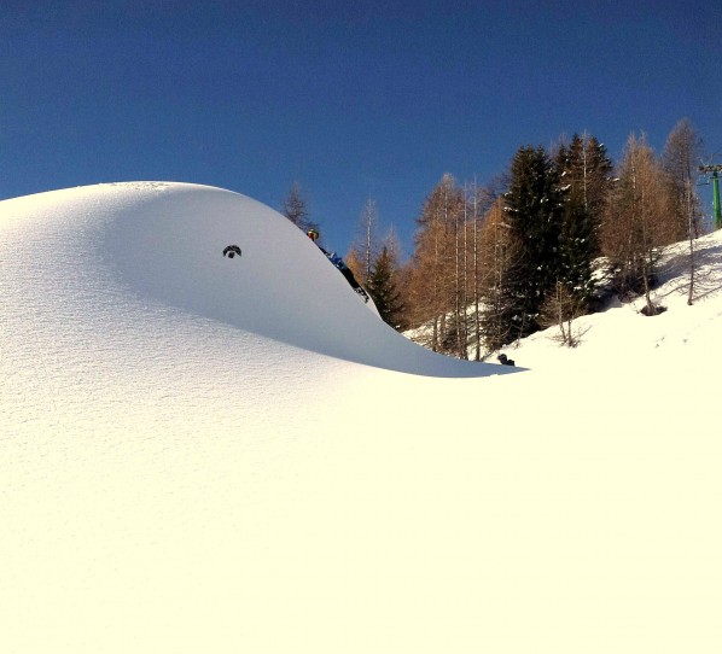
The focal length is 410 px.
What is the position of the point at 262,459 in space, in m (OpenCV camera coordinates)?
(-0.67, 0.91, 2.81)

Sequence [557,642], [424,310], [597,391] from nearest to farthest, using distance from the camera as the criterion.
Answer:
[557,642] → [597,391] → [424,310]

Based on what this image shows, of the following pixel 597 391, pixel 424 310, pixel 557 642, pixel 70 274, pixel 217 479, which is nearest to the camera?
pixel 557 642

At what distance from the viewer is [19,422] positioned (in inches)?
107

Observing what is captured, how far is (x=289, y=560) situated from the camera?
193cm

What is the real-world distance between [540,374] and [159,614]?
4546mm

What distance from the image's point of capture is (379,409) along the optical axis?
392 centimetres

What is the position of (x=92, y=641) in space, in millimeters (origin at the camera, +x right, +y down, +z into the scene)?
(-993, 1163, 1515)

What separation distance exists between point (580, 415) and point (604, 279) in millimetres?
18116

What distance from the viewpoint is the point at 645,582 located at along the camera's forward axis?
5.35 ft

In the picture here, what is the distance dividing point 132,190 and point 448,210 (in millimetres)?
18691

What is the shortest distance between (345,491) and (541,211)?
770 inches

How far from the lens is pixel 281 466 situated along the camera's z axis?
2.74 metres

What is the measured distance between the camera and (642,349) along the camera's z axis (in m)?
11.7

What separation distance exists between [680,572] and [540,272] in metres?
18.6

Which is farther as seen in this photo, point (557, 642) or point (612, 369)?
point (612, 369)

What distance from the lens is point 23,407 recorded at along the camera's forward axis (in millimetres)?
2860

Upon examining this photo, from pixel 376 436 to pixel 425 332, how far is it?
56.5 ft

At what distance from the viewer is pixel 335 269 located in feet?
30.5

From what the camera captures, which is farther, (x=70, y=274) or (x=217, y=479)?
(x=70, y=274)

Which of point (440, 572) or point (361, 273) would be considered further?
point (361, 273)

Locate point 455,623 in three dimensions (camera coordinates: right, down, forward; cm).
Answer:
(36, 113, 156)

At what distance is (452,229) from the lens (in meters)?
20.4
